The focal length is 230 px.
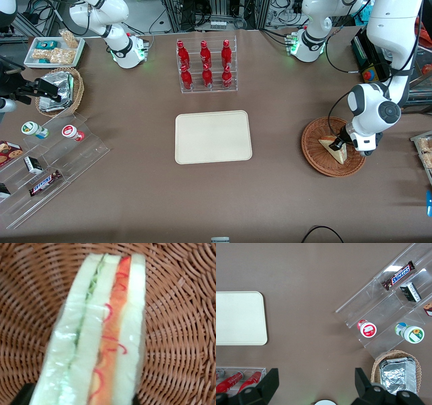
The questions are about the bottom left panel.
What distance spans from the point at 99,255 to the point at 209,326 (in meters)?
0.11

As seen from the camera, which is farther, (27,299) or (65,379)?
(27,299)

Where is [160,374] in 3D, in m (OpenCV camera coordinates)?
(0.048, 0.047, 0.217)

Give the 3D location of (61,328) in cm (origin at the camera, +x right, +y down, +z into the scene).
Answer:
(-2.8, 0.3, 13.8)

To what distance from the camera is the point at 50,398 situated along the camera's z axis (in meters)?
0.12

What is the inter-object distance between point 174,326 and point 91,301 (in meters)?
0.09

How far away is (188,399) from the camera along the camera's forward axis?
0.734 ft

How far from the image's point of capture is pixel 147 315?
0.21 metres

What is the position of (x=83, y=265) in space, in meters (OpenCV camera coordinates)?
(-0.019, -0.045, 0.175)

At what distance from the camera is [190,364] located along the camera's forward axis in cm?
21.8

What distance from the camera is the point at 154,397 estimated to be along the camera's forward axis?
22.3 cm

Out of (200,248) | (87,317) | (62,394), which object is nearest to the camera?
(62,394)

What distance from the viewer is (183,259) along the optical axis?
0.19 m

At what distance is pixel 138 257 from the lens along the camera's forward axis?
0.619 feet

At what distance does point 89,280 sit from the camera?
161 mm

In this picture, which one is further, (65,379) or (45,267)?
(45,267)

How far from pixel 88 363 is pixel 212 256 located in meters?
0.12

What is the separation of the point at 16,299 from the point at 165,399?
16.5 centimetres

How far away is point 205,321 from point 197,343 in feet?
0.07

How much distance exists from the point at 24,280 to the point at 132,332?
0.358 ft

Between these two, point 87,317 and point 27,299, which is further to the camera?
point 27,299

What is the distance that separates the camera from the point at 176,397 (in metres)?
0.22

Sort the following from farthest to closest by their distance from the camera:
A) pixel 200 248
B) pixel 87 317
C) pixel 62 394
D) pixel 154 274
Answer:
pixel 154 274, pixel 200 248, pixel 87 317, pixel 62 394
